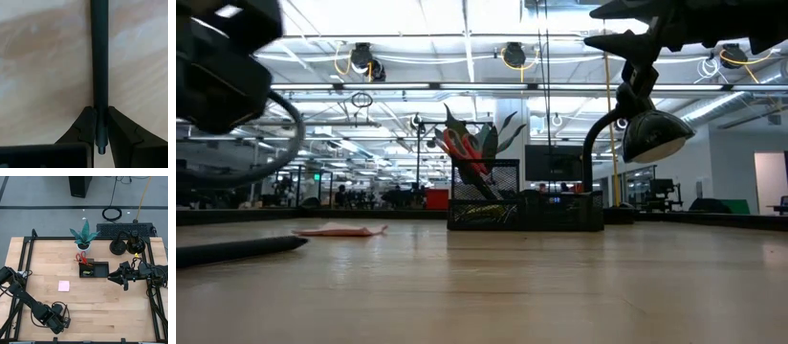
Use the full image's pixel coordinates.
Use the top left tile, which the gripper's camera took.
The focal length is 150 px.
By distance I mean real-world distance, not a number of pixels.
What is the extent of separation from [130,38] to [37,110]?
0.076 metres

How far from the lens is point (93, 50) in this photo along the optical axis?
0.093 metres

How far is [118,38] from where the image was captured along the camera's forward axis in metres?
0.098

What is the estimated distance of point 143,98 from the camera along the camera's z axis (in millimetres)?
120

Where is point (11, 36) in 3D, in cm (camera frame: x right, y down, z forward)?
(-3.8, -2.5, 7.9)

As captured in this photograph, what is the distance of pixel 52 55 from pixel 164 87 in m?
0.094

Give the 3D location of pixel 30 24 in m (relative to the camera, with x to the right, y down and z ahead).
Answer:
(-0.028, -0.031, 0.080)

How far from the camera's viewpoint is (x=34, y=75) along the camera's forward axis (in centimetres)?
8.9

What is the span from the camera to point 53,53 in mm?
88

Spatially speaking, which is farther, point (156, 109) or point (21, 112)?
point (156, 109)

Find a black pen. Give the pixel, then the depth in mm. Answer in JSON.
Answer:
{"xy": [100, 55], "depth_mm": 93}

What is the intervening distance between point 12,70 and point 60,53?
0.092ft

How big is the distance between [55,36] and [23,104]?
0.045 metres

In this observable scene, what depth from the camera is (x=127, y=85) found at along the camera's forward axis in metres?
0.111

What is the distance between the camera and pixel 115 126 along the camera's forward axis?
3.10 inches

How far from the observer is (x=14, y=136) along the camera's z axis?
0.098 metres

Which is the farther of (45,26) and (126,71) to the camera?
(126,71)
